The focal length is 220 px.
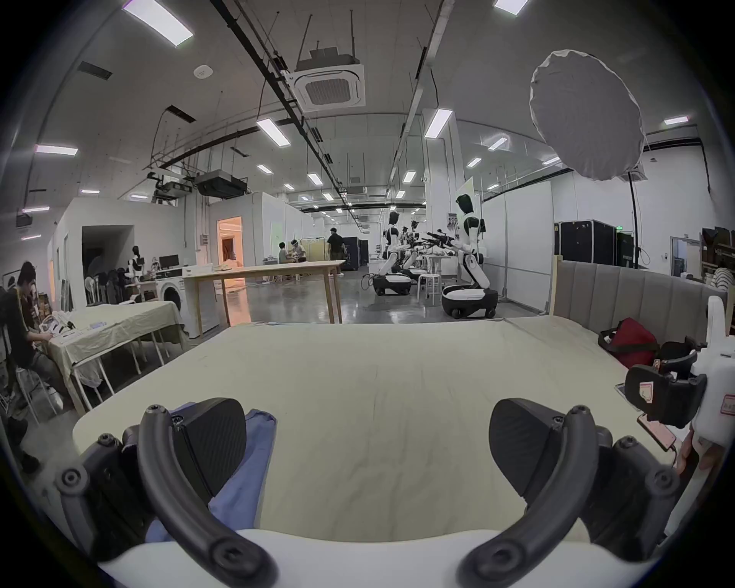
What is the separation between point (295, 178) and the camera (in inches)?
296.54

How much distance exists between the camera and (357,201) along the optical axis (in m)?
8.39

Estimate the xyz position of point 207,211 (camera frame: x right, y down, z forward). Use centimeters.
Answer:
(-570.1, -294.0, 601.3)

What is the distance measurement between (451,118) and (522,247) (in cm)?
507.7

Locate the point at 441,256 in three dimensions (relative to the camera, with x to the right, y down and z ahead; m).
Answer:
(1.305, -0.672, 3.682)

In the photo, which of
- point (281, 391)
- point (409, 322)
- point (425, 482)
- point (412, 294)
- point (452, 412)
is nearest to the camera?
point (425, 482)

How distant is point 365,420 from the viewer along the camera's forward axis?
0.45m

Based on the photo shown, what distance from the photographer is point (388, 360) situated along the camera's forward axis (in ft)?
2.48

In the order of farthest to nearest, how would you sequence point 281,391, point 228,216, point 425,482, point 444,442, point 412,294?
1. point 228,216
2. point 412,294
3. point 281,391
4. point 444,442
5. point 425,482

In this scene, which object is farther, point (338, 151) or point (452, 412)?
point (338, 151)

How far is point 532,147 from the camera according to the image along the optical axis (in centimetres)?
526.3

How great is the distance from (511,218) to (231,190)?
294.28 inches

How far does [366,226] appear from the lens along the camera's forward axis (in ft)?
26.08

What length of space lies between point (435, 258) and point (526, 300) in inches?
70.67

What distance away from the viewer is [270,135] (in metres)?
3.35

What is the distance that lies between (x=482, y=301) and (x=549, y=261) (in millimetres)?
1096

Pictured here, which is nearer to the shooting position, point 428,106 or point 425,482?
point 425,482

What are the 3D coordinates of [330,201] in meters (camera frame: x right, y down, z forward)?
(-1.449, -3.671, 7.985)

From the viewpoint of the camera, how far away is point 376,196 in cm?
826.2

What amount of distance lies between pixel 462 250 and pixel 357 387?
7.322ft

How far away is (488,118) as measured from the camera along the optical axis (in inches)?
178.33

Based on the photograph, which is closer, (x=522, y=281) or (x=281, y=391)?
(x=281, y=391)

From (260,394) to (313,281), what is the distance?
6089 millimetres
